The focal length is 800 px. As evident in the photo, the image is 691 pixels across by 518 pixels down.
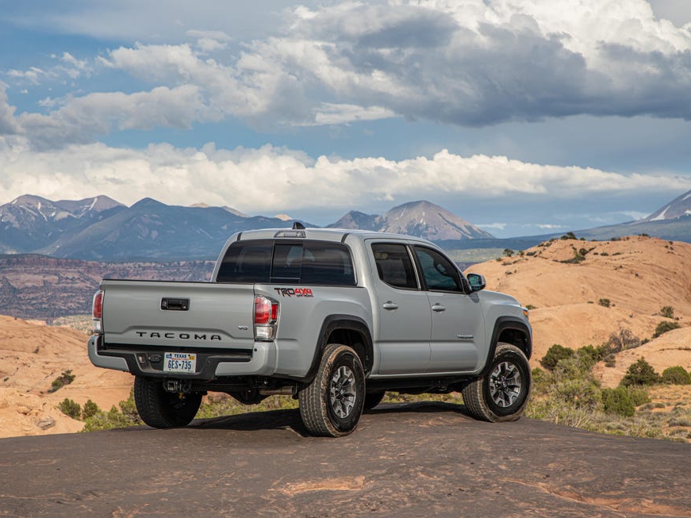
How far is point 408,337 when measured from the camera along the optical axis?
9457 mm

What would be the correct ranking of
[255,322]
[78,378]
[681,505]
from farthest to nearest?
1. [78,378]
2. [255,322]
3. [681,505]

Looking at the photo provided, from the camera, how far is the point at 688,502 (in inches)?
244

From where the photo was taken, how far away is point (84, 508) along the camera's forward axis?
5.78 m

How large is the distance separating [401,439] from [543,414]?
5.41 meters

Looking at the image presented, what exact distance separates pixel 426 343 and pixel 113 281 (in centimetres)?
373

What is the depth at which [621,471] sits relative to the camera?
7050mm

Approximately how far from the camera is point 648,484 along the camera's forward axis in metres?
6.65

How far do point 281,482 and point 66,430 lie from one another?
2272cm

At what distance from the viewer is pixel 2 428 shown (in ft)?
82.0

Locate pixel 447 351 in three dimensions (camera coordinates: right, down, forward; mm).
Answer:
(1266, 1149, 9849)

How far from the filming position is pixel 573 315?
5066cm

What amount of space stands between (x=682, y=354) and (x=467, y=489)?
3582 cm

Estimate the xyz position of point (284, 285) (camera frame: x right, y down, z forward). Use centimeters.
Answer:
(-62, 27, 808)

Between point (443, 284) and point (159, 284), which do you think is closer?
point (159, 284)

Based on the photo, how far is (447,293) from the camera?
33.0 feet

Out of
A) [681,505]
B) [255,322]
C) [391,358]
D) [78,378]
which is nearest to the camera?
[681,505]

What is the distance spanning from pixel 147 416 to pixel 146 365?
1.47 meters

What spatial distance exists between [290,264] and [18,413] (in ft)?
67.3

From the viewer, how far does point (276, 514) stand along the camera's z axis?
18.7ft

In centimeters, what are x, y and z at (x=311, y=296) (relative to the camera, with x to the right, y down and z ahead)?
(-35, 39, 826)

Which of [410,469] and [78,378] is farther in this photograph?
[78,378]

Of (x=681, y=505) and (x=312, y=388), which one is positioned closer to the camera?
(x=681, y=505)
